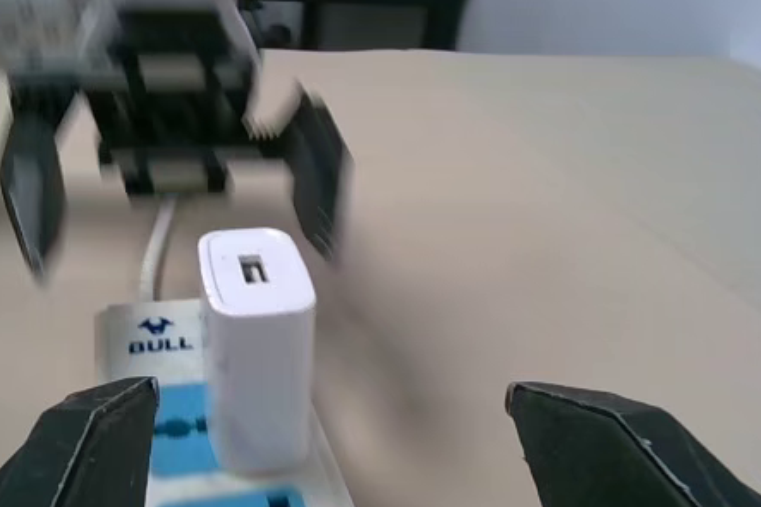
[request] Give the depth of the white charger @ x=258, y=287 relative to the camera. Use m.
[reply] 0.170 m
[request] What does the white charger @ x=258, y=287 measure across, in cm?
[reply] 2.6 cm
